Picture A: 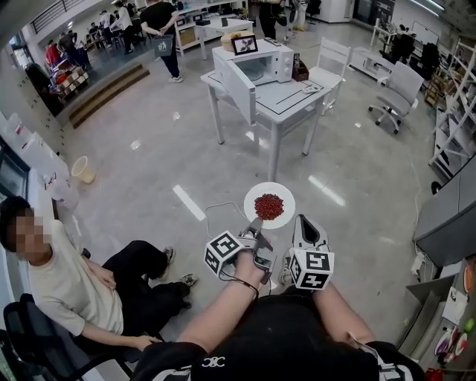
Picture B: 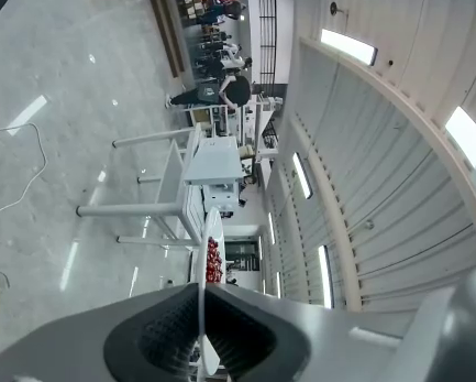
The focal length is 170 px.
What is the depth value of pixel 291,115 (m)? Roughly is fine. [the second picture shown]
4.4m.

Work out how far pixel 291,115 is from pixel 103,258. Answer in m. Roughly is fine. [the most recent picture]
4.9m.

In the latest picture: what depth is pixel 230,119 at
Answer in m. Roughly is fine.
4.2m.

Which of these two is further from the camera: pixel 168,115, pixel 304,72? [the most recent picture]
Pixel 304,72.

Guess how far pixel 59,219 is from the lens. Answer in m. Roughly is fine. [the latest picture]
0.6m.

